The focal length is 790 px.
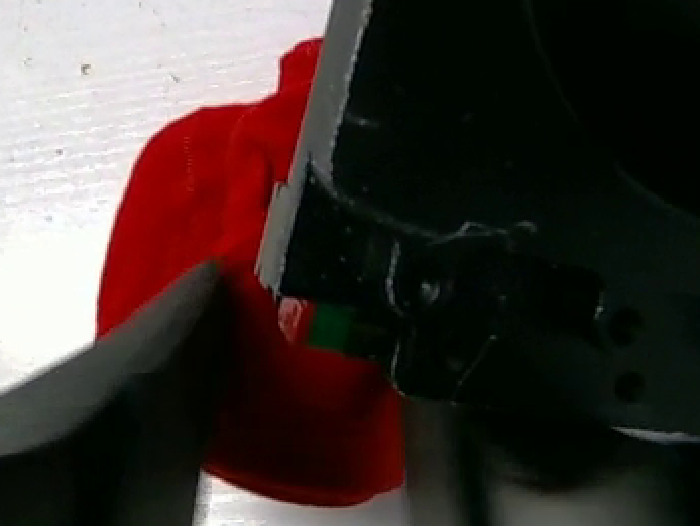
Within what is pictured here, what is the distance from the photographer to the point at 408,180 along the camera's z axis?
0.06 meters

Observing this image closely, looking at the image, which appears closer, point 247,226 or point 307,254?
point 307,254

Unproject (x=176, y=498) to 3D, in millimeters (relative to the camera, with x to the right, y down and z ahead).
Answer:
(-22, 30, 105)

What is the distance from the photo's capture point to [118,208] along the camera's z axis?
184 mm

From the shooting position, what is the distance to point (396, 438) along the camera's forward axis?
14.8cm

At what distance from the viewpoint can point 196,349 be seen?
4.50 inches

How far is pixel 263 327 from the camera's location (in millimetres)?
144

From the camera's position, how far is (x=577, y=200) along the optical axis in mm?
68

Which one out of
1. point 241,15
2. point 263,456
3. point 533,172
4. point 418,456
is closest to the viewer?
point 533,172

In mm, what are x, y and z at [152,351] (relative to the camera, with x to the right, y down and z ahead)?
(-24, 11, 98)

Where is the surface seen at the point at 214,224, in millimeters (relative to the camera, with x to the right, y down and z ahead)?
(-29, -8, 170)

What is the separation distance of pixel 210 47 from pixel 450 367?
14.6 cm

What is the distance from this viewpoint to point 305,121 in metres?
0.07

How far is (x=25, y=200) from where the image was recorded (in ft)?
0.65

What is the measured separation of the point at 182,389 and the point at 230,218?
6.2 cm

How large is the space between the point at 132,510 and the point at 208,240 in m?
0.09

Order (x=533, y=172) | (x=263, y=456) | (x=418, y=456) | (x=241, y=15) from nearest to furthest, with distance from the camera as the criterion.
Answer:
(x=533, y=172), (x=418, y=456), (x=263, y=456), (x=241, y=15)

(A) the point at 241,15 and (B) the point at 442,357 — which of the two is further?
(A) the point at 241,15

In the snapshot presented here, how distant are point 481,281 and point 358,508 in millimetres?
121

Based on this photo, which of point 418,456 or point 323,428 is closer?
point 418,456

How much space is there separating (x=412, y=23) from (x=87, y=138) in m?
0.16

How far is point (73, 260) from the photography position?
7.69 inches
